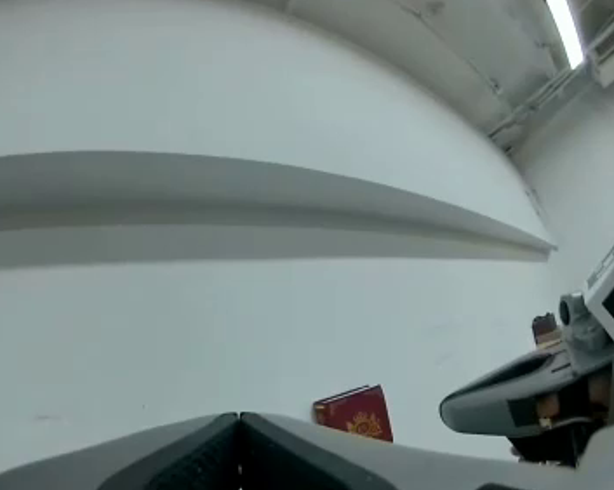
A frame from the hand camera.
Input: Locate a red book and estimate the distance from the camera (inches).
Output: (355, 412), 20.1 inches
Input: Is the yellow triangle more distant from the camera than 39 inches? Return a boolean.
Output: I can't tell, because I don't see any yellow triangle.
Input: Which sits closer to the camera, the point at (30, 461) or the point at (140, 56), in this frame?
Output: It's the point at (30, 461).
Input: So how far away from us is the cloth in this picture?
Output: I can't find the cloth in this picture.
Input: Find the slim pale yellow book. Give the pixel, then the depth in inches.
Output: There isn't a slim pale yellow book in this view.
Input: Compute the depth of the point at (173, 152) in camera coordinates.
Output: About 17.7 inches from the camera.
